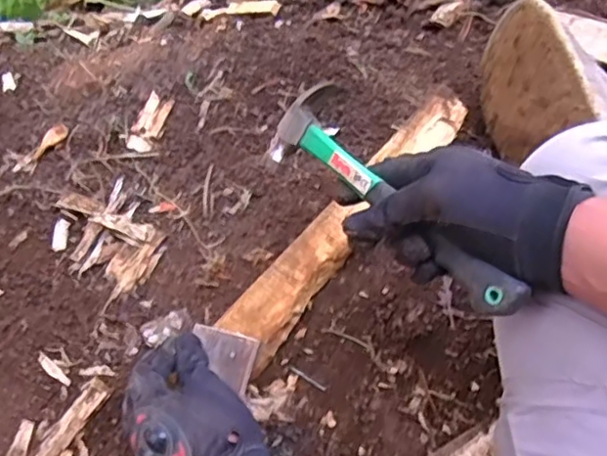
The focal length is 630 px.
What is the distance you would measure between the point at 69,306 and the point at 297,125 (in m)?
0.307

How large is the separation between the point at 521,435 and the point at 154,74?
0.652 m

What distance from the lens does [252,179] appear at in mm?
703

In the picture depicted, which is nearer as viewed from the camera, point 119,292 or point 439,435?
point 439,435

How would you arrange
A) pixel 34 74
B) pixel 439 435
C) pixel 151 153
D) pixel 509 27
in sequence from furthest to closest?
pixel 34 74 > pixel 151 153 > pixel 509 27 > pixel 439 435

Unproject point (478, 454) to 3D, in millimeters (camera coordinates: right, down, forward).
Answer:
(152, 196, 552)

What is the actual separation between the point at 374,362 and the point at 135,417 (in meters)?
0.223

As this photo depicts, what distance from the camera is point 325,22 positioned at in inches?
33.10

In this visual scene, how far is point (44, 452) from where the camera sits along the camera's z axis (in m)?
0.587

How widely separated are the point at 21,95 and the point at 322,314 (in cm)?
55.3

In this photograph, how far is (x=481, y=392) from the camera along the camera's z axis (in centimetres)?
57.7

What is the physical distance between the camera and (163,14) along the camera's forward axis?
102.1 cm

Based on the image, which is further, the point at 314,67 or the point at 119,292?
the point at 314,67

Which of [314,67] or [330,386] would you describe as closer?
[330,386]

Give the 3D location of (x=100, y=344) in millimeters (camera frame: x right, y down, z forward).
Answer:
(-199, 115, 620)

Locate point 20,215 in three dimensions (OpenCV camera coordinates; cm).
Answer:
(-32.0, -1.4, 71.3)

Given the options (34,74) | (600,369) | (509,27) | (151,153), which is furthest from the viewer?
(34,74)

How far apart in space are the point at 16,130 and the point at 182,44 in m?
0.279

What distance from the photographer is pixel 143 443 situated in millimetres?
481

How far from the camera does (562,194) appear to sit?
386mm

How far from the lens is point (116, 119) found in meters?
0.770

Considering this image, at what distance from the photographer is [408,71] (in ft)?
2.459

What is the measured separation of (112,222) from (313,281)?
23.3cm
